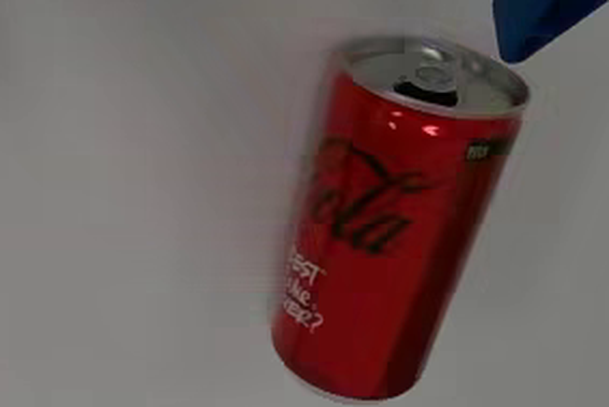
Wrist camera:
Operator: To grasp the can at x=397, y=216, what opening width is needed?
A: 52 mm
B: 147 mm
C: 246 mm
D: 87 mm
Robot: A: 52 mm
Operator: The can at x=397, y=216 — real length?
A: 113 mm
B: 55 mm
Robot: A: 113 mm
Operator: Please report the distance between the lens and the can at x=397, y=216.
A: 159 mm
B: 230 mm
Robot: B: 230 mm
